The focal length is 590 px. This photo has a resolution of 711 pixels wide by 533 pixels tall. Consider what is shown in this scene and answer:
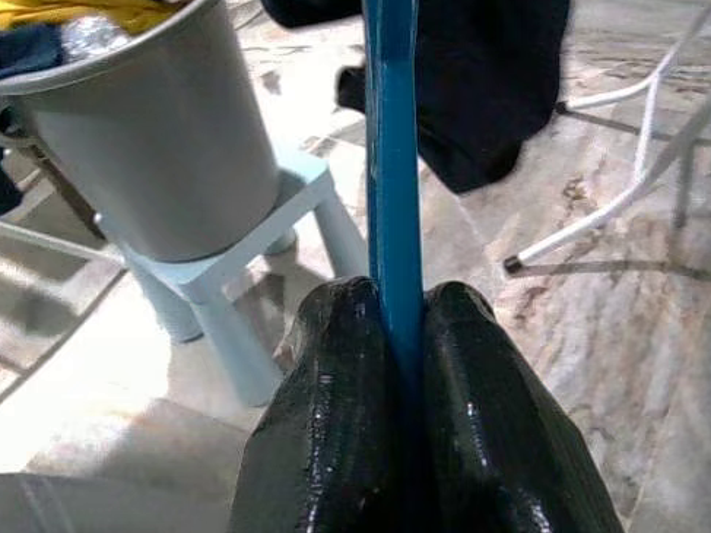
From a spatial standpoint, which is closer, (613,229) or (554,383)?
(554,383)

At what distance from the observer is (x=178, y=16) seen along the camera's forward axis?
2.221ft

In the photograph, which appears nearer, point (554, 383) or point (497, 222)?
point (554, 383)

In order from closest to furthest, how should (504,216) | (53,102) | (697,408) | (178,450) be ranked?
1. (53,102)
2. (697,408)
3. (178,450)
4. (504,216)

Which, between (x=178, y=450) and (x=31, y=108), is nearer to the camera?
(x=31, y=108)

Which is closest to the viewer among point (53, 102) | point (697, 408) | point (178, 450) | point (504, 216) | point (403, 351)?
point (403, 351)

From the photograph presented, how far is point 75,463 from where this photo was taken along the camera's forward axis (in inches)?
40.74

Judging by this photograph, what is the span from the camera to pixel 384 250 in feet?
0.293

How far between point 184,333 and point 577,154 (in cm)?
89.4

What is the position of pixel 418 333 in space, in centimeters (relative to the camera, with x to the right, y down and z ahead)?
(0.9, 0.9, 8.1)

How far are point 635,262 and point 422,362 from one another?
3.519 ft

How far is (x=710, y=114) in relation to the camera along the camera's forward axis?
2.626ft

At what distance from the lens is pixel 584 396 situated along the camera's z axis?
884 mm

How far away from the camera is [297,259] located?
123.6 cm

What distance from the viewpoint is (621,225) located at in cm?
109.6

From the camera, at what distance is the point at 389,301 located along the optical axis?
0.277ft

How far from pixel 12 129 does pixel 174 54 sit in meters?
0.204

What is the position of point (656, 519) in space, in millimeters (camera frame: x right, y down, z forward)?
(399, 335, 746)

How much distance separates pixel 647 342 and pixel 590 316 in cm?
9.9

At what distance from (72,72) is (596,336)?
0.819 metres

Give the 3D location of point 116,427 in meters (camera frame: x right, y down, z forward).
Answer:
(-0.426, 0.288, 1.068)

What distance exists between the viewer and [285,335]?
1096mm

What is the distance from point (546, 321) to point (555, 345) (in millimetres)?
50
